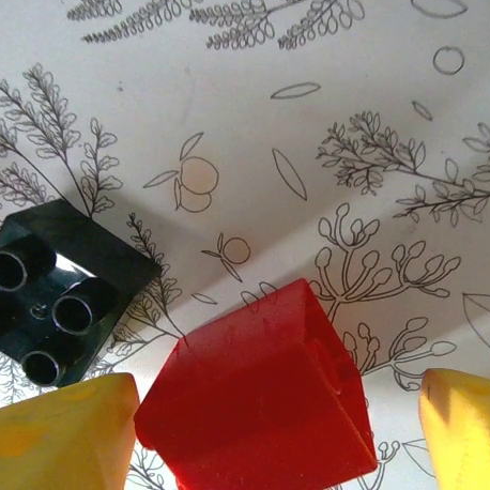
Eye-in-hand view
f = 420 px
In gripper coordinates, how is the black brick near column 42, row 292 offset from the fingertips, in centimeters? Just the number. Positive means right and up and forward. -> -5.3, 2.0, 1.0
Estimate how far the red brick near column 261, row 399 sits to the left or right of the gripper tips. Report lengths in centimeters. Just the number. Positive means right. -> -0.4
